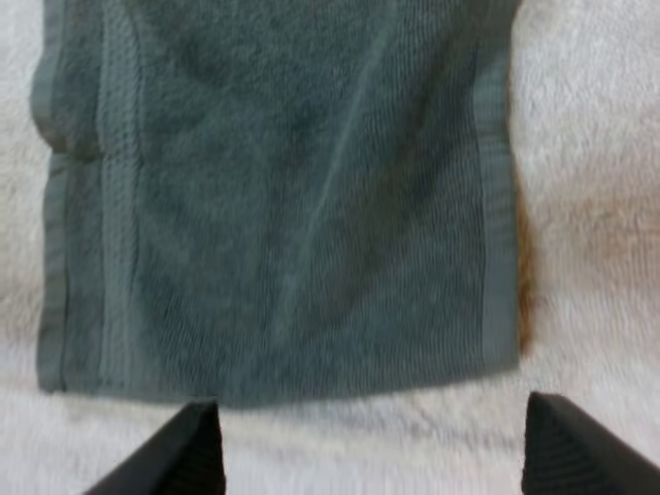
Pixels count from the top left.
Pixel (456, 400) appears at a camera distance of 307 mm.
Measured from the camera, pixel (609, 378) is 282 mm away.
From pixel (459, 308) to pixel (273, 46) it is 157 mm.
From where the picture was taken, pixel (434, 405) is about 311 mm away.
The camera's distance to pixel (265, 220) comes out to 320 mm.
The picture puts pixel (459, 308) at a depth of 289 mm.
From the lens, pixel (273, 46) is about 312 mm away.
